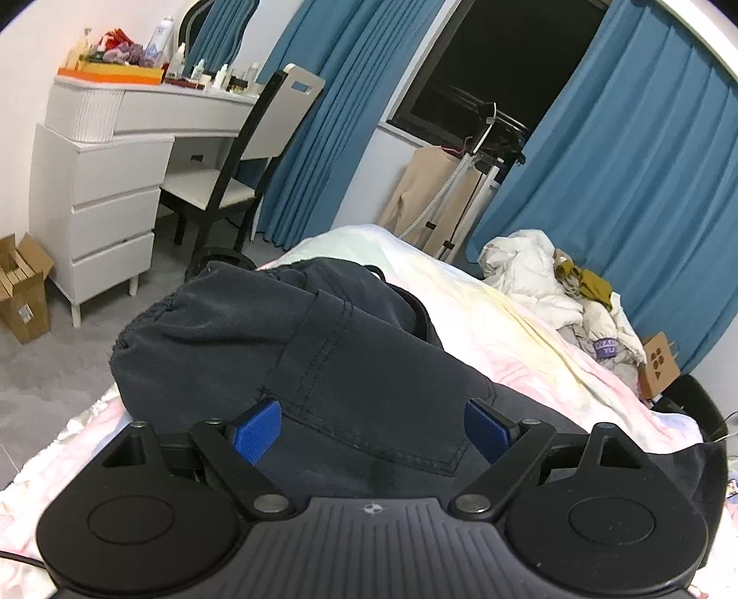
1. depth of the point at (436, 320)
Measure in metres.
It's roughly 0.570 m from the lens.
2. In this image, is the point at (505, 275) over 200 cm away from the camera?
No.
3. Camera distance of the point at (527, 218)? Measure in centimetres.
156.1 cm, roughly.
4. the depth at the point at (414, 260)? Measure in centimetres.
Close to 67.5 cm.
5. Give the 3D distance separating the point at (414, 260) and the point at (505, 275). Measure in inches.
Just about 28.6 in.
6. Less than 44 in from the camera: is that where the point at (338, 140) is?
No.
